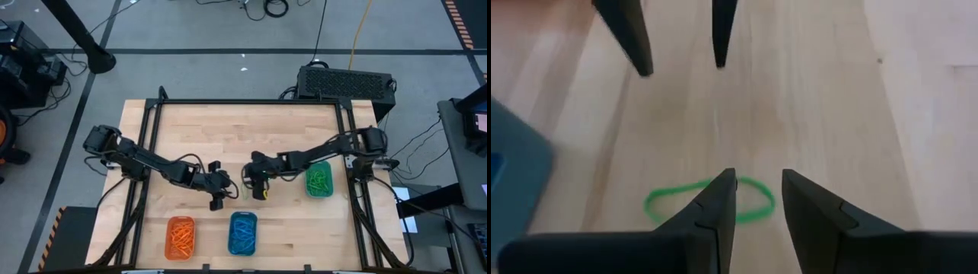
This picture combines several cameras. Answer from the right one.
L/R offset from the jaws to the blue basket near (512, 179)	left by 13.0 centimeters
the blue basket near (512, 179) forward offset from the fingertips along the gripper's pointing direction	1.9 centimeters
